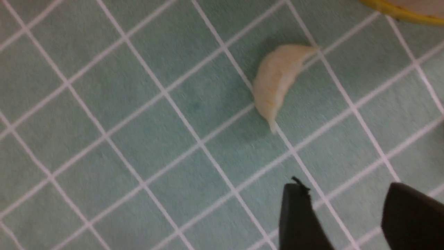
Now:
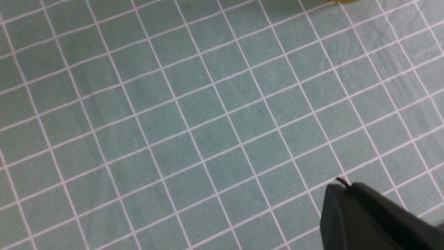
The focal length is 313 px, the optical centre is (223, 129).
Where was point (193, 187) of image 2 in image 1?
out of view
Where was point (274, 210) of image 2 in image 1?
out of view
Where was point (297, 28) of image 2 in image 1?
[401, 92]
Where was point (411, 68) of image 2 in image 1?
out of view
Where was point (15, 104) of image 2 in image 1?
out of view
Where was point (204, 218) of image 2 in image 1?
out of view
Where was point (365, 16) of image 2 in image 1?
out of view
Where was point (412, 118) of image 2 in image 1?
out of view
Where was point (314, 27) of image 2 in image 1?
[433, 82]
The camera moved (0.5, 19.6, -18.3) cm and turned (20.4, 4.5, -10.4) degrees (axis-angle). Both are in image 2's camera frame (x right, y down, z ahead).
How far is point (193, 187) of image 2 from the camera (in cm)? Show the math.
Match in image 1: out of view, so can't triangulate
Estimated depth ≈ 34.6 cm
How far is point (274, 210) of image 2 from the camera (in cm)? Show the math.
Match in image 1: out of view, so can't triangulate
Estimated depth ≈ 35.0 cm
